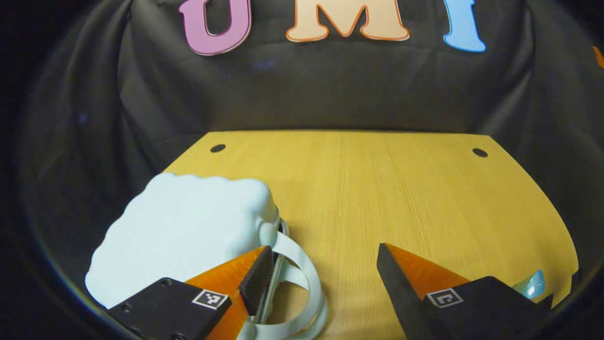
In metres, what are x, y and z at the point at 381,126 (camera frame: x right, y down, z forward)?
(0.257, -0.161, 0.622)

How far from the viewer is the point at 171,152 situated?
32.72 inches

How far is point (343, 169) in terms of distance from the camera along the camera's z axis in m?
0.486

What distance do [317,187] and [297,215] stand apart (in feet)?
0.297

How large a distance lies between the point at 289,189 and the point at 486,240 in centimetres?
42.9

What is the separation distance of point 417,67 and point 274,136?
1.697 feet

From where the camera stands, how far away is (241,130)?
2.387 feet

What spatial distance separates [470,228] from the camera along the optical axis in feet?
0.909

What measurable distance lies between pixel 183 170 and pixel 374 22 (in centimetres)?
73.9

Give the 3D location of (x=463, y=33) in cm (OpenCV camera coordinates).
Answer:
(47.8, -47.8, 33.5)

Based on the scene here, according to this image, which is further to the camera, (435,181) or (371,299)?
(435,181)

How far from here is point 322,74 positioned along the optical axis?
1.760 feet

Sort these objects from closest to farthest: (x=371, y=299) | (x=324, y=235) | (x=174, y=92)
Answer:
(x=371, y=299), (x=324, y=235), (x=174, y=92)

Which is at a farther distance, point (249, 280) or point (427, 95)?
point (427, 95)

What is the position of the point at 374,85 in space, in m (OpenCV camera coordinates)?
(0.209, -0.286, 0.530)

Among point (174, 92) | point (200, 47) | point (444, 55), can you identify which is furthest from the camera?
point (174, 92)

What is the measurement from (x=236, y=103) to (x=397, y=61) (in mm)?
537

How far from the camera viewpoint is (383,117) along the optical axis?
597 mm

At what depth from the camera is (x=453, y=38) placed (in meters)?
0.363

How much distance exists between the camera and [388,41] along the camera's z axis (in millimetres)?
429

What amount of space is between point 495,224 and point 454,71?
0.521 m

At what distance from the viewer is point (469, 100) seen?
1.571 ft

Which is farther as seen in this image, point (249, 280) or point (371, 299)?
point (371, 299)
